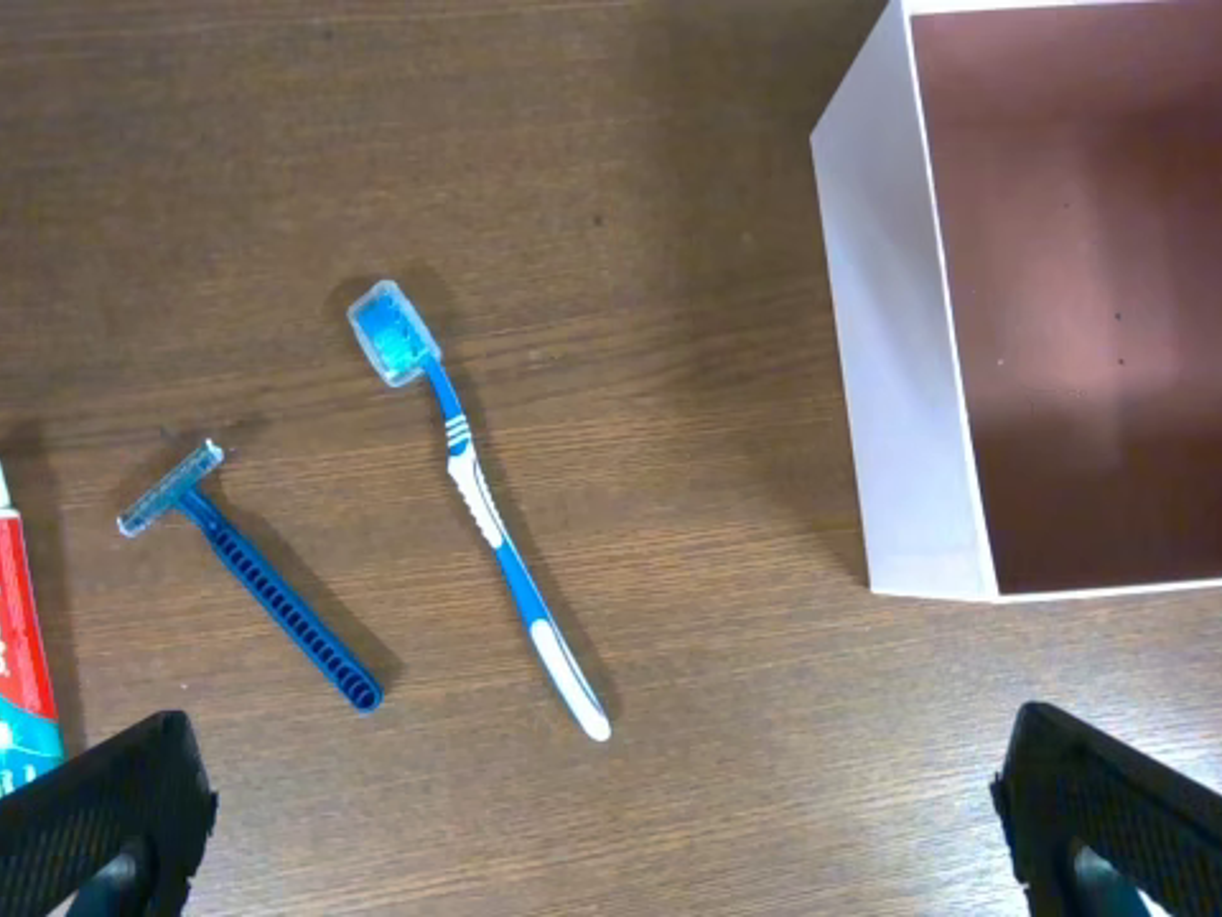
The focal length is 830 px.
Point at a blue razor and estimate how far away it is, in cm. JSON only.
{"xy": [176, 492], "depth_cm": 30.2}
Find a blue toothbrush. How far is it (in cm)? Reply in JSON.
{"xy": [395, 342], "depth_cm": 30.9}
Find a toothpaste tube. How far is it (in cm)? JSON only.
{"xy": [6, 671], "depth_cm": 28.5}
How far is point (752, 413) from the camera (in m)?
0.328
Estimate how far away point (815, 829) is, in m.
0.308
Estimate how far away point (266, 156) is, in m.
0.332
